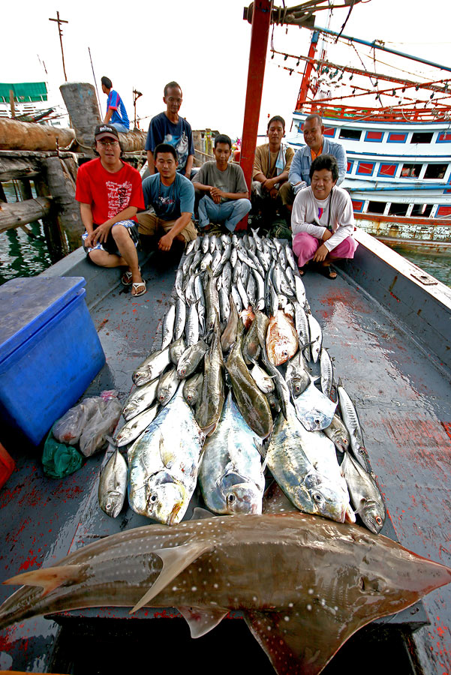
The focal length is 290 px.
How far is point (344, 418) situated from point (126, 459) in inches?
60.1

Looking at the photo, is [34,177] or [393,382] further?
[34,177]

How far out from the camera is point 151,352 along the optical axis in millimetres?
2777

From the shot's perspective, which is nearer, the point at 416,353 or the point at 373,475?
the point at 373,475

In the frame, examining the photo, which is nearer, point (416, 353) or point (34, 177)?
point (416, 353)

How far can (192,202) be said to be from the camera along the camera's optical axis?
4.41m

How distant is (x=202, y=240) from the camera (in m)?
5.02

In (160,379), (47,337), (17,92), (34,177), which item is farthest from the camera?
(17,92)

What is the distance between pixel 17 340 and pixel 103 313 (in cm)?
195

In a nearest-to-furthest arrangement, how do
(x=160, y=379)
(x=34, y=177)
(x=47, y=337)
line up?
1. (x=47, y=337)
2. (x=160, y=379)
3. (x=34, y=177)

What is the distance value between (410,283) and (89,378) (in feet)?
11.9

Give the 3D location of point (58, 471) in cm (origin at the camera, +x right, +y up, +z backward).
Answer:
(-108, -86, -186)

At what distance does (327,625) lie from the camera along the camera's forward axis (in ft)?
3.61

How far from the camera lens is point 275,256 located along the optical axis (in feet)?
14.8

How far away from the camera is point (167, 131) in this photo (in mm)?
5090

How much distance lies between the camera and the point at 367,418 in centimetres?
235

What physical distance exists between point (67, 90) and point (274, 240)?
11771mm

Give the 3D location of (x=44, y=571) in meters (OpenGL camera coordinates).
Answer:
(-0.73, -0.95, -1.18)

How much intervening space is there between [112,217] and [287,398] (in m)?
3.42

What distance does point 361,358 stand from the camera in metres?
2.96

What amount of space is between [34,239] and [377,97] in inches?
762

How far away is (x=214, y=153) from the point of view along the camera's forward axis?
5.05m

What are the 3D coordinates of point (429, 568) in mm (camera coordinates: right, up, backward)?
(862, -978, -1224)
